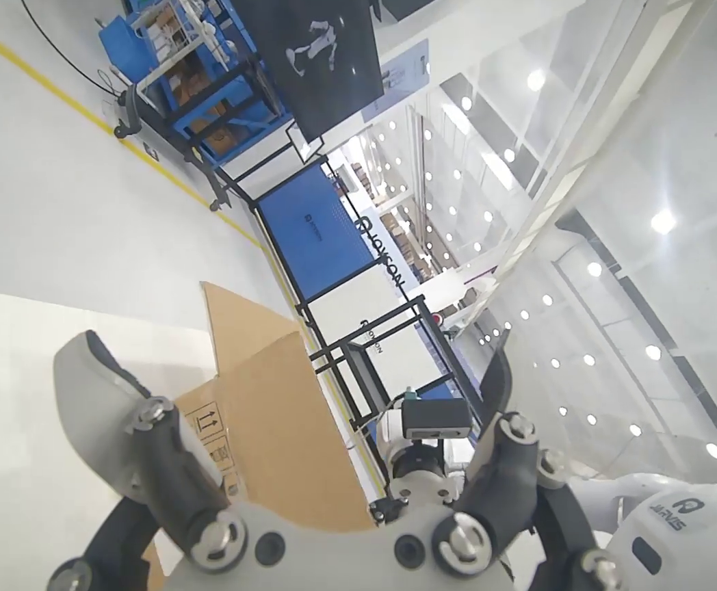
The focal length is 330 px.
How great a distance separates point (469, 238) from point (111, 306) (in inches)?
244.89

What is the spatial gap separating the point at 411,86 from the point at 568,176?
2.571 metres

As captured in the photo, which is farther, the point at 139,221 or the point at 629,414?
the point at 629,414

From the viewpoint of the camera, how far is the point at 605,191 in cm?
452.8

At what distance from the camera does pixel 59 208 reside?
1.348 m

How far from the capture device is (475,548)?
52 mm

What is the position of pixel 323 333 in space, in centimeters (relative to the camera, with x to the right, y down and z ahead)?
(-38.1, 41.1, 352.6)

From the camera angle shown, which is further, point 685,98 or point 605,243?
point 605,243

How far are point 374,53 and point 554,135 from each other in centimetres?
322.7

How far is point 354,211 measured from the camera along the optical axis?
3.792 m

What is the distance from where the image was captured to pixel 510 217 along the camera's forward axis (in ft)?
17.629

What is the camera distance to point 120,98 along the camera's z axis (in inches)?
94.17

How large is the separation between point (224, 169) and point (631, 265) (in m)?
5.262

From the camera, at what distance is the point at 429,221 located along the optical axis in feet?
22.106

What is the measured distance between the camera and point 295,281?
12.307ft

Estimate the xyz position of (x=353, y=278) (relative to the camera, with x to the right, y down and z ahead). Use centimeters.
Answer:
(-5.8, -18.7, 360.1)

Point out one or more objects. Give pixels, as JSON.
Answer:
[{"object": "box", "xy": [279, 431]}]

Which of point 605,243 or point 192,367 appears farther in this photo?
point 605,243
